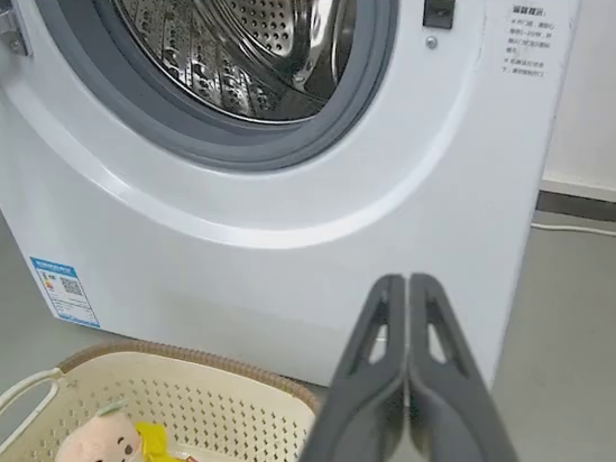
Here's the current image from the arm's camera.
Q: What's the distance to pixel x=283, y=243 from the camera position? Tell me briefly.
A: Looks like 57 centimeters.
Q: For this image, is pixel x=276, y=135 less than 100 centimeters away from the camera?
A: yes
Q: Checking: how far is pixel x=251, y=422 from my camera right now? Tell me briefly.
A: It's roughly 59 centimeters from the lens.
